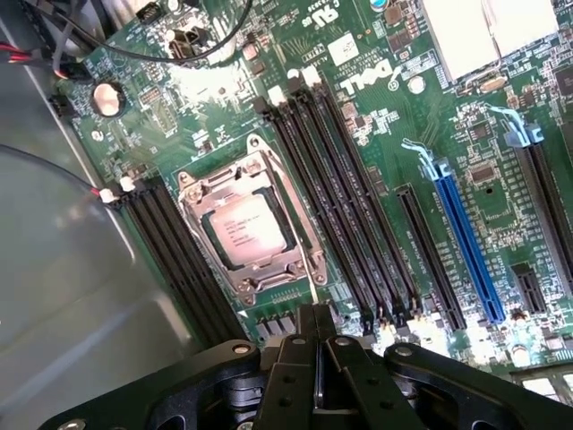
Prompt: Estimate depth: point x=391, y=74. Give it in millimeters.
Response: Around 180 millimeters.

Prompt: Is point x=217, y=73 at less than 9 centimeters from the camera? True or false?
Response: False.

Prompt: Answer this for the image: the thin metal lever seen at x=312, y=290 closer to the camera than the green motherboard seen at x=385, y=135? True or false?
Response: False.

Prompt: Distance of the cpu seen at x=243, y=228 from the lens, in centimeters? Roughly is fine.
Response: Around 22 centimeters.

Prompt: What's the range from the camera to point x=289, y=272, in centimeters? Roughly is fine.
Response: Around 23 centimeters.

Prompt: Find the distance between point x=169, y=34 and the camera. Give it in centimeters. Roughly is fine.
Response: Around 19 centimeters.

